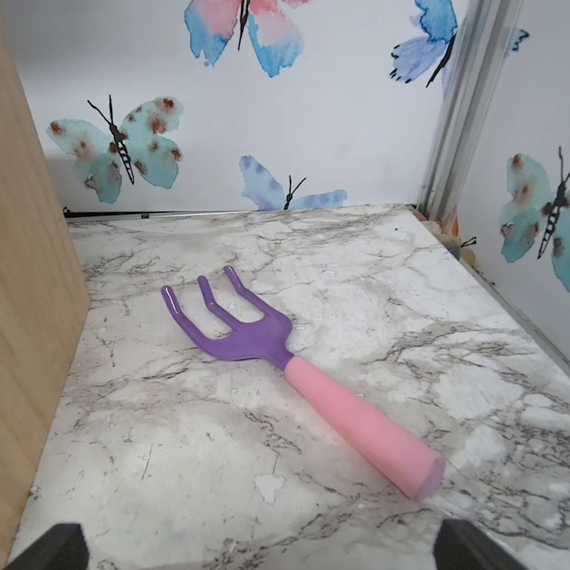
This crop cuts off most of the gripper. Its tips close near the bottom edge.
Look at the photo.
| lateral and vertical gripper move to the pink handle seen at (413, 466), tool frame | right by 3.1 inches and down by 2.0 inches |
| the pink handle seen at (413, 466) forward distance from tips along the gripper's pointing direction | 3.0 inches |
